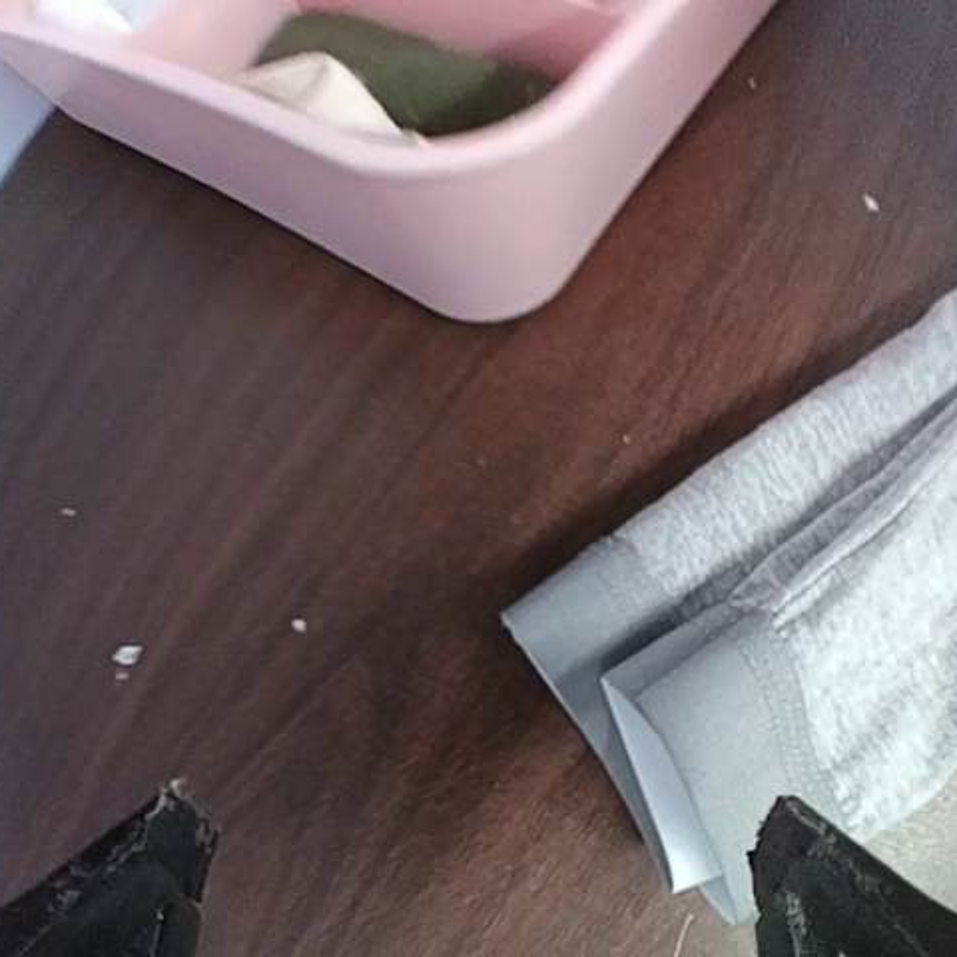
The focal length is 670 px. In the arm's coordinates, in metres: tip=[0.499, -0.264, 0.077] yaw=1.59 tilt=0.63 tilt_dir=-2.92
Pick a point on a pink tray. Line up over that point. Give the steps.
Pink tray: at (479, 220)
Where the gripper would land: (513, 768)
Gap right in the image ≈ 0.001 m
Gap up in the image ≈ 0.101 m
Image right, in the arm's axes = (cos(yaw), sin(yaw)) = (cos(1.59), sin(1.59)) = (-0.019, 1.000)
Image up, in the arm's axes = (-sin(yaw), cos(yaw)) = (-1.000, -0.019)
Move = gap right × image right + gap up × image up = 0.001 × (-0.019, 1.000) + 0.101 × (-1.000, -0.019) = (-0.101, -0.001) m
New position = tip + move = (0.499, -0.264) + (-0.101, -0.001) = (0.398, -0.265) m
Distance to move = √((-0.101)² + (-0.001)²) = 0.101 m
Lined up already (within 0.02 m)? 0.101 ≥ 0.02, so no
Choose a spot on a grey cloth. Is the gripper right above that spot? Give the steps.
Grey cloth: at (856, 593)
Where the gripper would land: (513, 768)
Gap right in the image ≈ 0.077 m
Gap up in the image ≈ 0.039 m
Image right, in the arm's axes = (cos(yaw), sin(yaw)) = (cos(1.59), sin(1.59)) = (-0.019, 1.000)
Image up, in the arm's axes = (-sin(yaw), cos(yaw)) = (-1.000, -0.019)
Move = gap right × image right + gap up × image up = 0.077 × (-0.019, 1.000) + 0.039 × (-1.000, -0.019) = (-0.040, 0.076) m
New position = tip + move = (0.499, -0.264) + (-0.040, 0.076) = (0.459, -0.188) m
Distance to move = √((-0.040)² + 0.076²) = 0.086 m
Lined up (within 0.02 m)? 0.086 ≥ 0.02, so no
